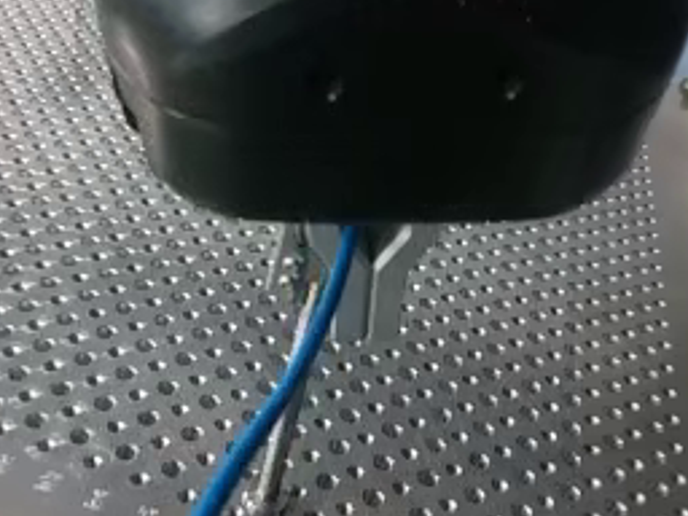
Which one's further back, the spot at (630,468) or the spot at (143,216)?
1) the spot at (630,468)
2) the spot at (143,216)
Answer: 2
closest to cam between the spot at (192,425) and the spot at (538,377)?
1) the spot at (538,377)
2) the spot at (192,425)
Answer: 2
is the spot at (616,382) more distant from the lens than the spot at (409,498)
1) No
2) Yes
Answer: 2
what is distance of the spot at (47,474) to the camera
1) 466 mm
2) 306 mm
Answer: 2
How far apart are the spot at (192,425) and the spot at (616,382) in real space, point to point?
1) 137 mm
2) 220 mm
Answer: 2
